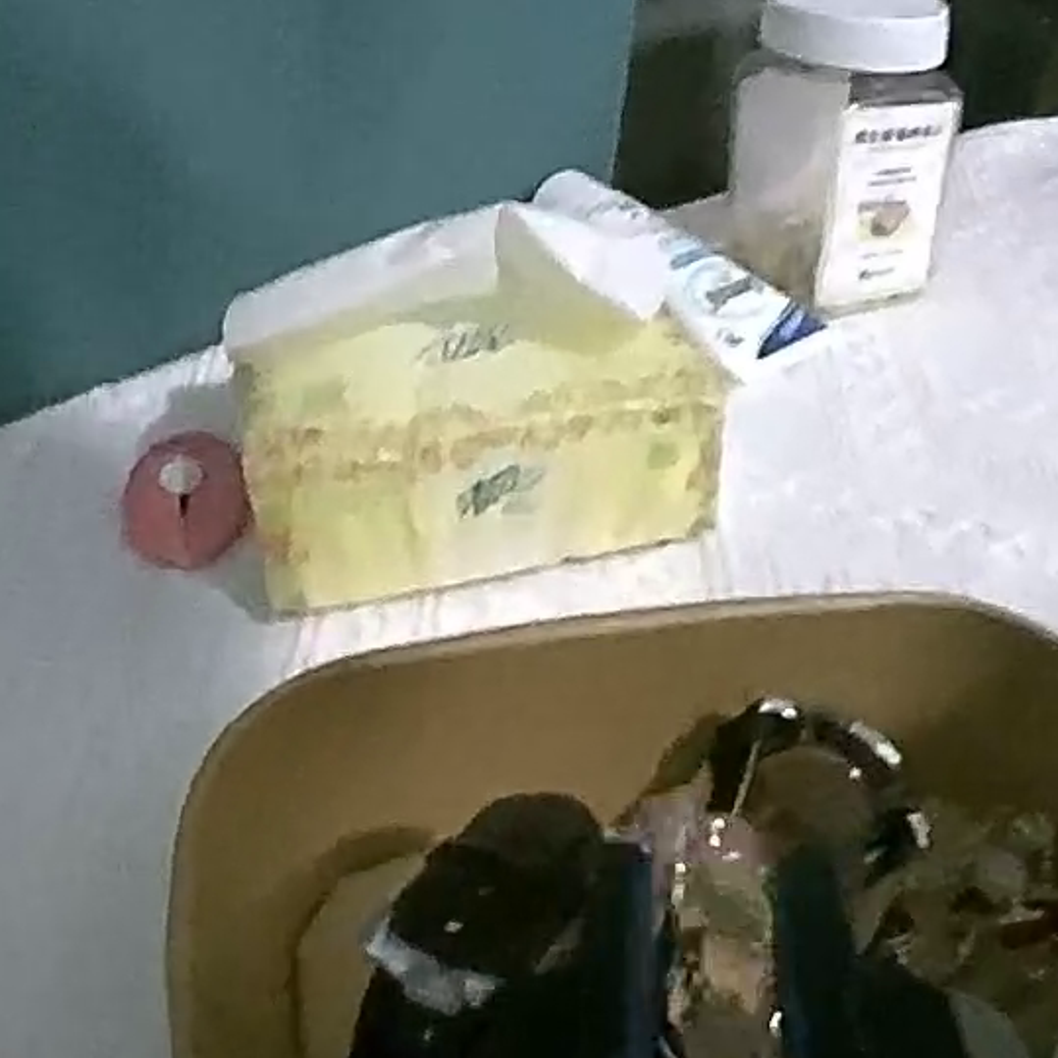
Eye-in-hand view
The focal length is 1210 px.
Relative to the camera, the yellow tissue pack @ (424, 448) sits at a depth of 10.7 inches.
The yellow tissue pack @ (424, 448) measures 2.6 inches across.
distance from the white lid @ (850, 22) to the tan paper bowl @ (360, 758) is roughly 11.1 inches
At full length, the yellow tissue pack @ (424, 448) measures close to 4.6 inches.
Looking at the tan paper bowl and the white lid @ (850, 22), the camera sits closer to the tan paper bowl.
